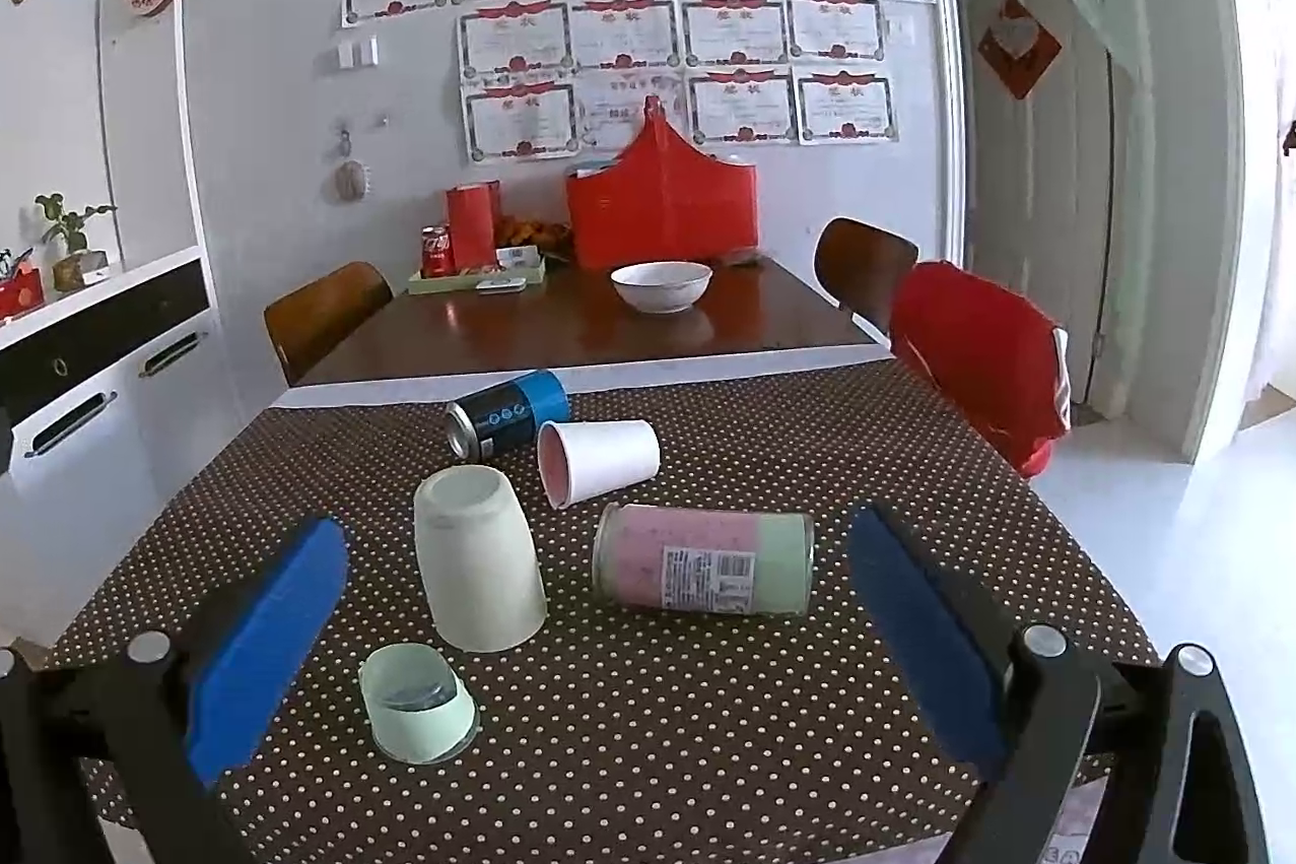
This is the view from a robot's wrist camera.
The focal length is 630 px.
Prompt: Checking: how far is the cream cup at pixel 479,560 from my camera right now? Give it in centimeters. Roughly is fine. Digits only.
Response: 35

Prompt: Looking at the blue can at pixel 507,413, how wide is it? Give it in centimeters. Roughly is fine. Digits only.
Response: 7

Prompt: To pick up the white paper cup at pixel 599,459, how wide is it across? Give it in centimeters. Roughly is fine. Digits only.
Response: 6

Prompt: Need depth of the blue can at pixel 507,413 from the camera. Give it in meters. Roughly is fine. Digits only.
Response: 0.60

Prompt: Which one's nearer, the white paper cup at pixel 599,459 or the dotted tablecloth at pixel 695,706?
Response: dotted tablecloth

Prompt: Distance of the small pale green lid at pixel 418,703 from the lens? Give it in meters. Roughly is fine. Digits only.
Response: 0.28

